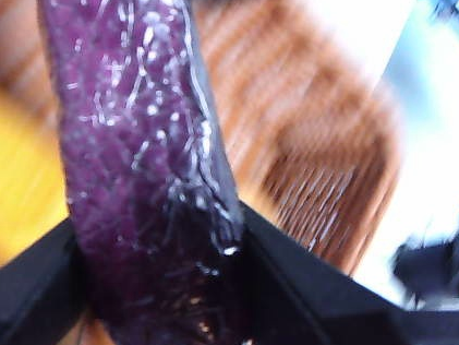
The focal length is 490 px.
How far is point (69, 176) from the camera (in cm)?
9.7
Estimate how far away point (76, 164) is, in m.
0.096
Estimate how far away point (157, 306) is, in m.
0.096
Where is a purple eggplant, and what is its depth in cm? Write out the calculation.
Location: (157, 215)
Edge pixels: (60, 128), (211, 96)
Size in pixels = √((211 − 60)² + (128 − 96)²) = 154 px
True size ≈ 3.1 cm
Depth = focal length × true size / size in pixels = 490 × 3.1 / 154 = 9.9 cm
